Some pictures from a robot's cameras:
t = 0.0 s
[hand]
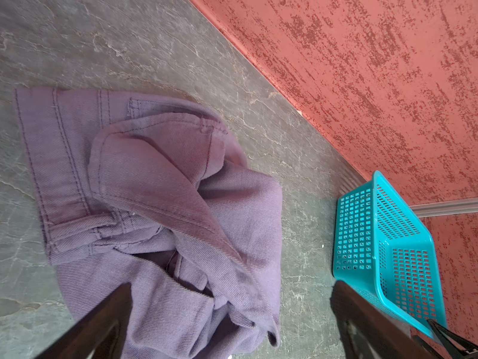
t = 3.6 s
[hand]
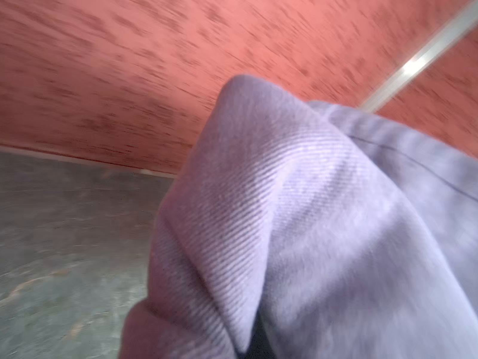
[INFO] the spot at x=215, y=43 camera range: 41.6 cm.
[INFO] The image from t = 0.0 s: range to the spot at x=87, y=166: 20.0 cm.
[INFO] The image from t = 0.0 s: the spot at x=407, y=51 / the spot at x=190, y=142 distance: 44.9 cm.
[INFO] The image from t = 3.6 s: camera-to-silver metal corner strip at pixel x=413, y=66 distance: 65.9 cm.
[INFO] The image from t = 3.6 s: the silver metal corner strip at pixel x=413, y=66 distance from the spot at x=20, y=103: 104.5 cm.
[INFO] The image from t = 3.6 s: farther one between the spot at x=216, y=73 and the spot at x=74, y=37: The spot at x=216, y=73.
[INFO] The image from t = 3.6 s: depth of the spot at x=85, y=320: 34.9 cm.
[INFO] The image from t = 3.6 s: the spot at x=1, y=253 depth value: 33.2 cm.
